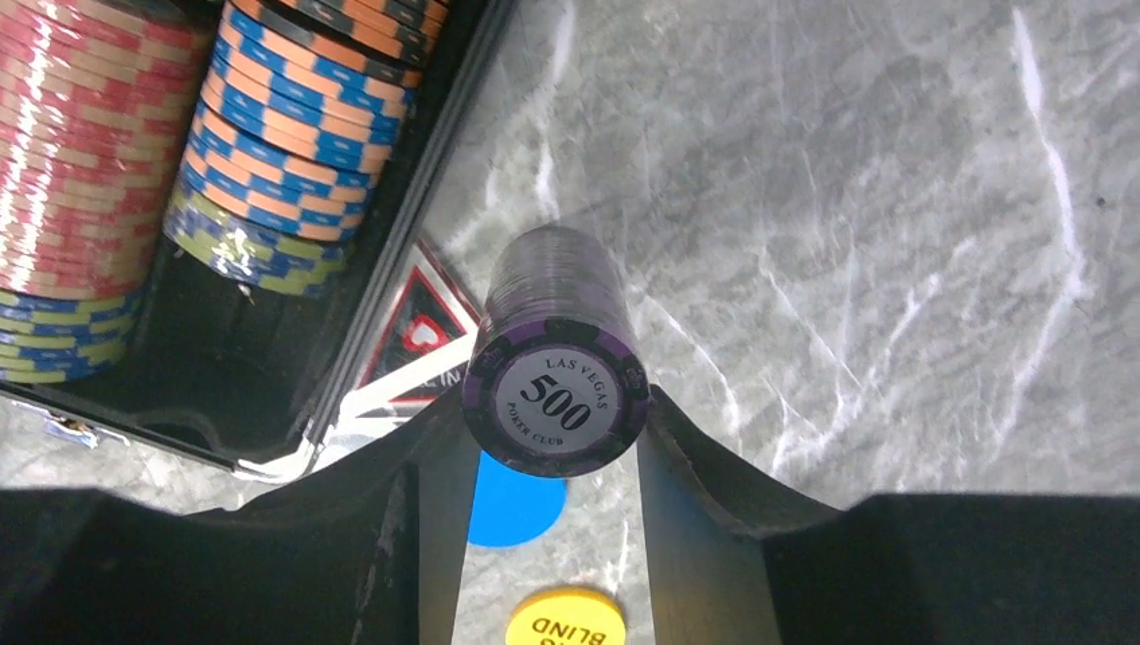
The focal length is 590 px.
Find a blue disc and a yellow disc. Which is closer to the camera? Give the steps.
Blue disc: at (520, 500), depth ≈ 21.5 cm
Yellow disc: at (567, 617), depth ≈ 24.1 cm
Depths: 21.5 < 24.1
Answer: blue disc
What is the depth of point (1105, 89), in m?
0.172
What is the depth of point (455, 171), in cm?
16.9
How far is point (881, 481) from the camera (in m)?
0.229
